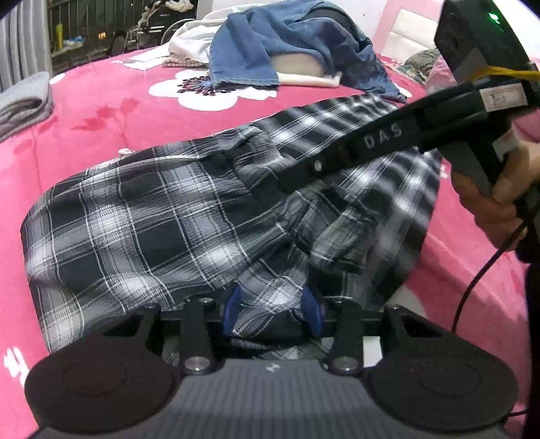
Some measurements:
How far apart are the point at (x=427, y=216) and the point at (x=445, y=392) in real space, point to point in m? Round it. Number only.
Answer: 0.26
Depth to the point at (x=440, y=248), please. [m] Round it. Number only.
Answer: 0.24
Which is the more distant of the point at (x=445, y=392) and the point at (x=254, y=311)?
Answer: point at (x=254, y=311)
